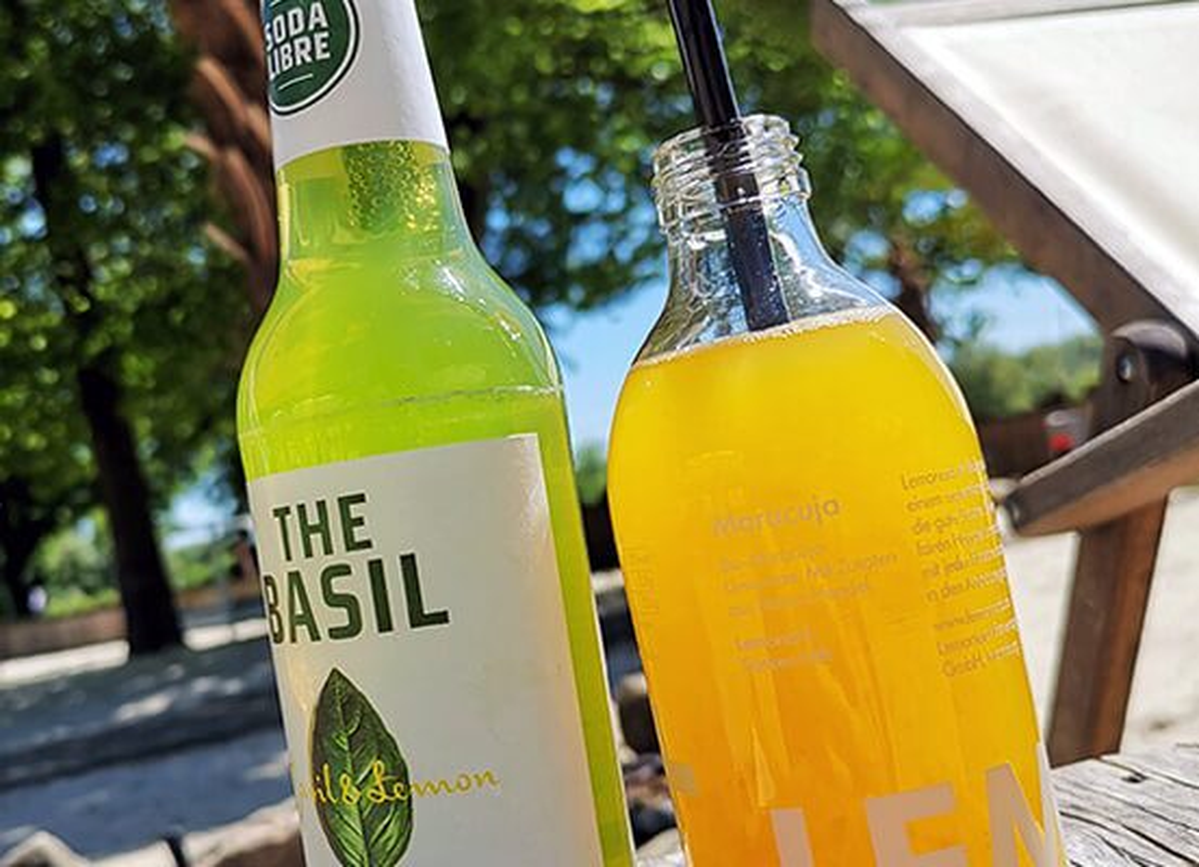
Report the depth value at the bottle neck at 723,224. About 0.359m.
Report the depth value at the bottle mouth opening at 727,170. About 0.357m.
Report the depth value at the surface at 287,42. About 0.371m.
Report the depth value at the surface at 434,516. About 0.347m.
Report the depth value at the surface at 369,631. About 0.346m.
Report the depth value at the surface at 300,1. About 0.368m.
